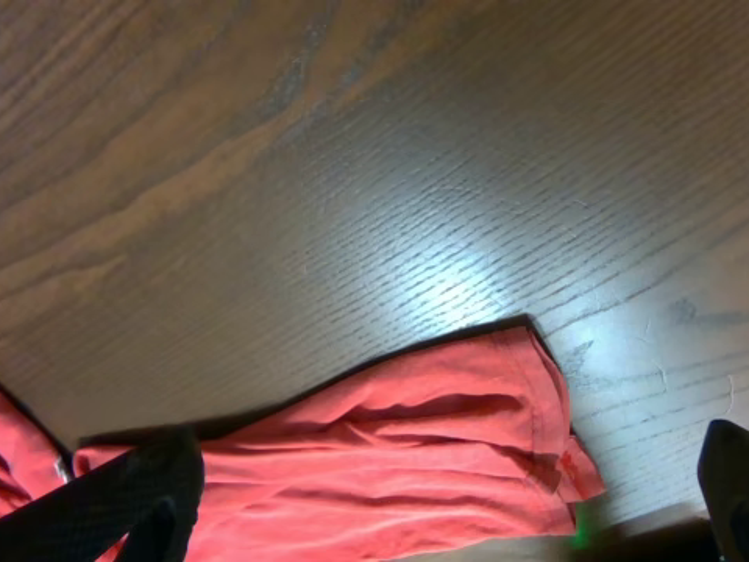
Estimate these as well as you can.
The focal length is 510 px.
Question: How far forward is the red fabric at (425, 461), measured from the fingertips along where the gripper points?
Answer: 17.8 cm

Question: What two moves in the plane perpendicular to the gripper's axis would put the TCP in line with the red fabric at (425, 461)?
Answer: 1.5 cm to the left, then 17.3 cm down

